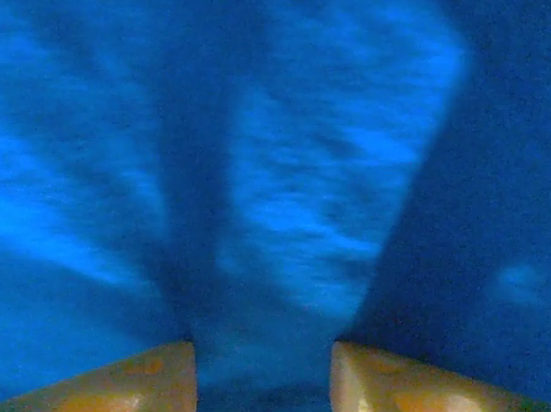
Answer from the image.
- How far from the spot at pixel (x=63, y=10) is the spot at pixel (x=16, y=281) (inches)? Round it.
- 2 inches.
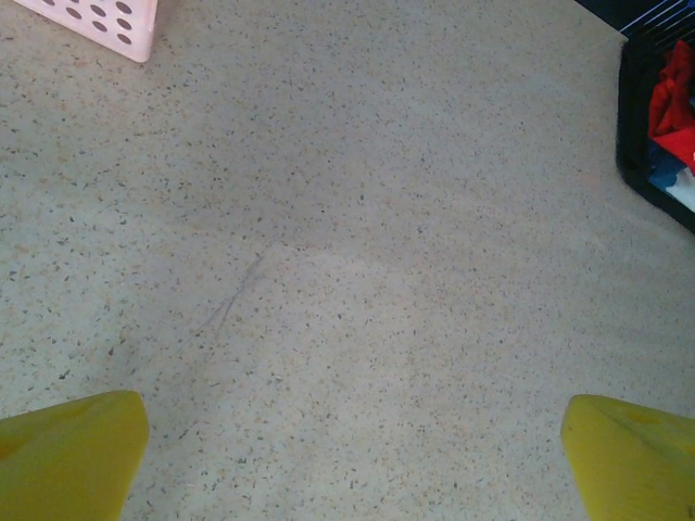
- How far from the spot at pixel (x=206, y=105) is the spot at pixel (x=387, y=297) (inches)? Round it.
- 8 inches.
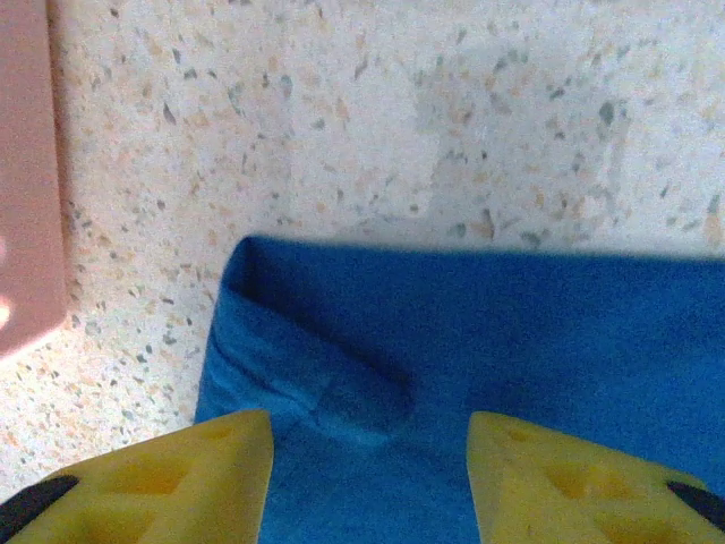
- How far from the spot at pixel (x=713, y=266) is the spot at pixel (x=296, y=211) (inches)? Round it.
- 3 inches.
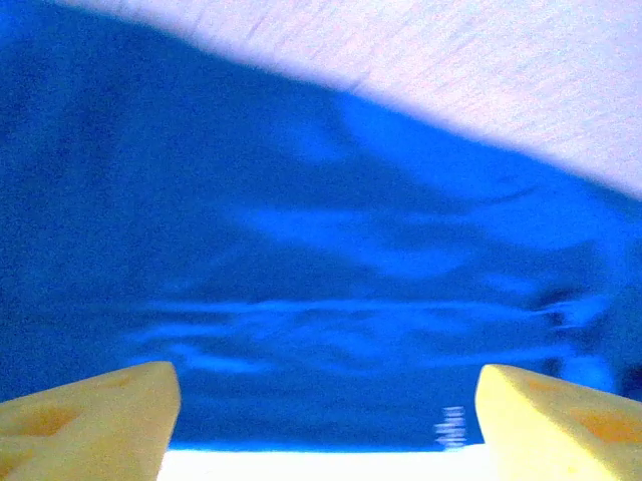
- How far from the spot at pixel (x=258, y=367) is the spot at pixel (x=102, y=205) (inches)? Round it.
- 4 inches.
